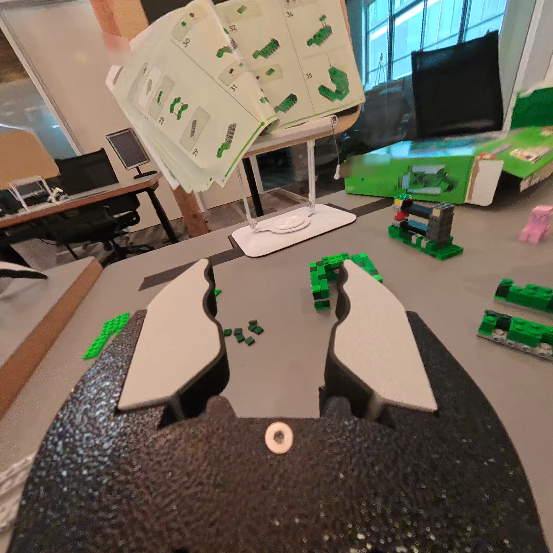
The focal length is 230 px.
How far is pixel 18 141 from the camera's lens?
1.21 m

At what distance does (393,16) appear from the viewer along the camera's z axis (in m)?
4.31

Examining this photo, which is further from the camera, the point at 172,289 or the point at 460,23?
the point at 460,23

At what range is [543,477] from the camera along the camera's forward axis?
11.8 centimetres

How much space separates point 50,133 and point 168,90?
3.91 m

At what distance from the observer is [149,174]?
197.7cm

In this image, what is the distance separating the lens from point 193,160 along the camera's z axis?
1.067ft

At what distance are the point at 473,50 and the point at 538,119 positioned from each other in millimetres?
992

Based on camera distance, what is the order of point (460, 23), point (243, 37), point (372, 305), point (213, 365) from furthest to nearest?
point (460, 23)
point (243, 37)
point (372, 305)
point (213, 365)

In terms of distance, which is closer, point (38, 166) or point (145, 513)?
point (145, 513)

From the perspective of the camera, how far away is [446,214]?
271 millimetres

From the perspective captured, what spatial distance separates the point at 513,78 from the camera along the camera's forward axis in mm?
2936

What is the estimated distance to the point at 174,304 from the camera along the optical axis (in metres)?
0.09

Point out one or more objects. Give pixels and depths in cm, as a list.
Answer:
- grey table [278,373]: 19.9 cm
- open instruction booklet [239,75]: 29.8 cm
- bent green brick assembly [321,281]: 24.1 cm
- green plate [107,332]: 29.5 cm

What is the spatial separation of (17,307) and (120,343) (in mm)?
444

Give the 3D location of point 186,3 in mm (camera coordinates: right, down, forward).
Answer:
(-120, -366, 312)

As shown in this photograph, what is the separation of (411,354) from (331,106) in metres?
0.44

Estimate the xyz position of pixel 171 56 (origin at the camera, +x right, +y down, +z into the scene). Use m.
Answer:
(-0.136, -0.285, 0.300)
